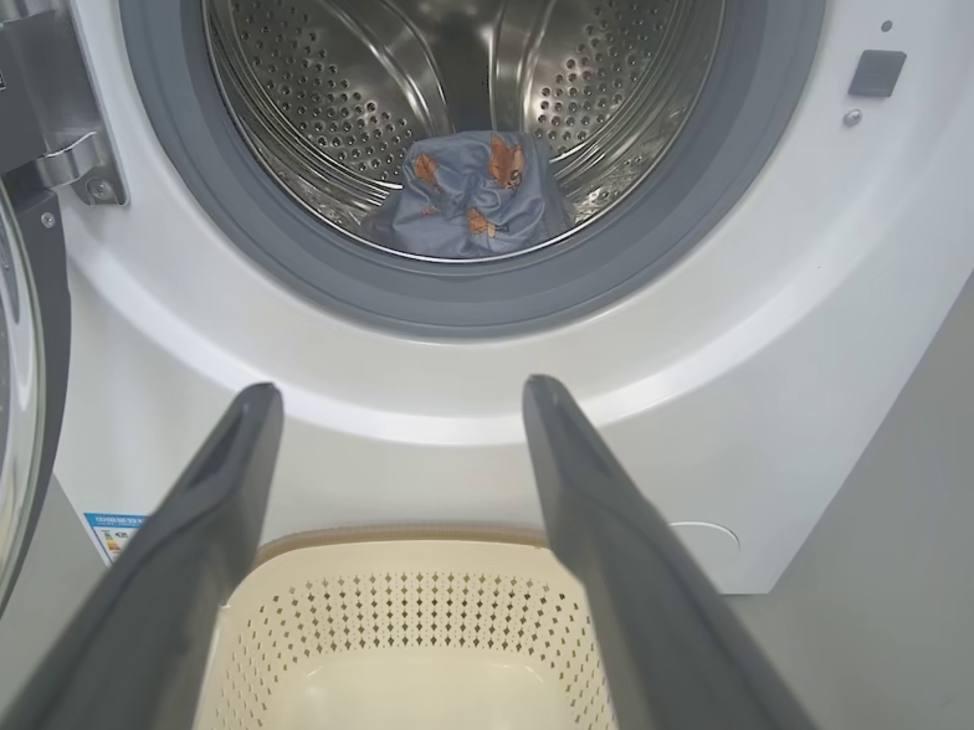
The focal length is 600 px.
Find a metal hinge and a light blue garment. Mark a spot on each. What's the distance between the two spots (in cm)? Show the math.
Metal hinge: at (19, 5), depth: about 24.4 cm
Light blue garment: at (477, 204), depth: about 46.4 cm
Difference across the image: about 21.7 cm
Depth difference = 46.4 - 24.4 = 22.0 cm
Distance = sqrt(difference across the image^2 + depth difference^2) = sqrt(21.7^2 + 22.0^2) = 30.9 cm
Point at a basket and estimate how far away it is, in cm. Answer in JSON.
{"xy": [395, 644], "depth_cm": 48.4}
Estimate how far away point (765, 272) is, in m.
0.341
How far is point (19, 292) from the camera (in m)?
0.168
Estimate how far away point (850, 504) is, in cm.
60.2
